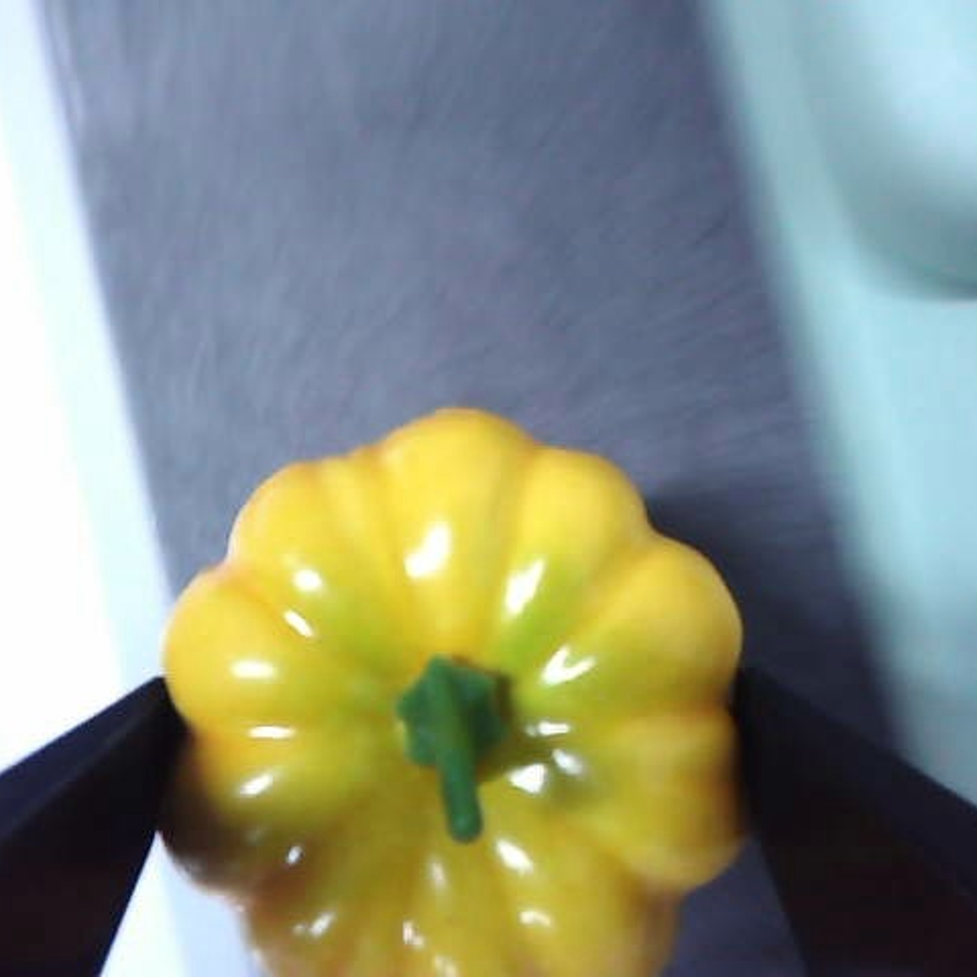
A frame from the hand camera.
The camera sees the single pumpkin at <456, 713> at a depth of 4.0 inches.
